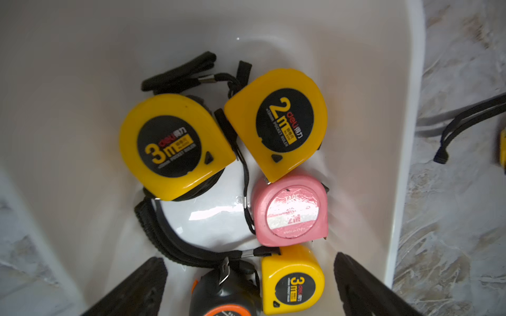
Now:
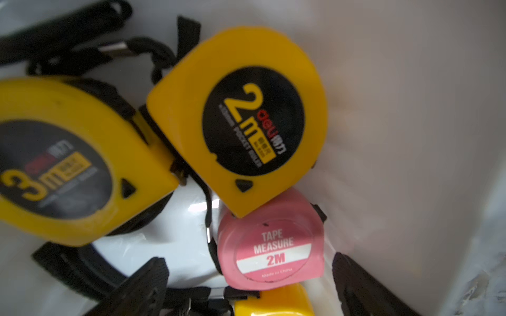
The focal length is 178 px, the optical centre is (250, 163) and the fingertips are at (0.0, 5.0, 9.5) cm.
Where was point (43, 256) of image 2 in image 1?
[140, 209]
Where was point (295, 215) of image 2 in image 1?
[307, 185]
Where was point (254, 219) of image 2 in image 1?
[280, 186]
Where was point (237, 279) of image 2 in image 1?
[266, 234]
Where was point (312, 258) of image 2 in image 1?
[319, 219]
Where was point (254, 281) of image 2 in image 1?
[278, 237]
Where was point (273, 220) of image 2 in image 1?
[292, 187]
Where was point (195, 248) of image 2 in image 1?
[232, 217]
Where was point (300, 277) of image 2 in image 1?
[311, 236]
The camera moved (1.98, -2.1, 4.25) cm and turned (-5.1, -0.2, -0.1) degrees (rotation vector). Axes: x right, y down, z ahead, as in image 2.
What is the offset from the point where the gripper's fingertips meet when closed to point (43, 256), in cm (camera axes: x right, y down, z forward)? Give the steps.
Same point in image 1: (140, 209)
Lens distortion: small
Corrected for the turn = (140, 209) rotated by (5.1, 0.2, 0.1) degrees = (143, 192)
Shift in x = 143 − 43 = 100 px
Pixels from centre = 143 − 250 = -107 px
Depth = (focal length × move right − pixels from centre × move ahead) ÷ shift = (178 × 1.98 − (-107) × 4.25) ÷ 100 = (352.44 − (-454.75)) ÷ 100 = 807.19 ÷ 100 = 8.1 cm
Right of the camera ≈ -9.5 cm
Down from the camera ≈ 3.9 cm
Offset = (right, down, depth) − fingertips = (-9.5, 3.9, 8.1) − (0.0, 5.0, 9.5) = (-9.5, -1.1, -1.4) cm
Between the fingers? no
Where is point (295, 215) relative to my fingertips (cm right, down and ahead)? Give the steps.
Same point in image 1: (307, 185)
Lens distortion: small
Corrected for the turn = (307, 185) rotated by (5.1, 0.2, 0.1) degrees = (307, 169)
Shift in y = 169 − 215 = -46 px
Pixels from centre = 169 − 163 = 6 px
Depth = (focal length × move down − pixels from centre × move ahead) ÷ shift = (178 × (-2.1) − 6 × 4.25) ÷ (-46) = (-373.8 − 25.5) ÷ (-46) = -399.3 ÷ (-46) = 8.7 cm
Right of the camera ≈ 2.2 cm
Down from the camera ≈ 2.3 cm
Offset = (right, down, depth) − fingertips = (2.2, 2.3, 8.7) − (0.0, 5.0, 9.5) = (2.2, -2.7, -0.8) cm
Between the fingers? no
